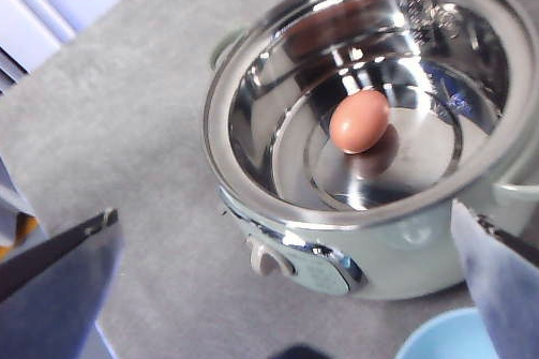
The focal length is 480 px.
Q1. how far do the fingers have to go forward to get to the egg seen at (359,120)
In m, please.
A1. 0.237

Q2. How much lateral travel brings the tool tip in line with the egg seen at (359,120) (m)? Count left as positive.
A2. -0.053

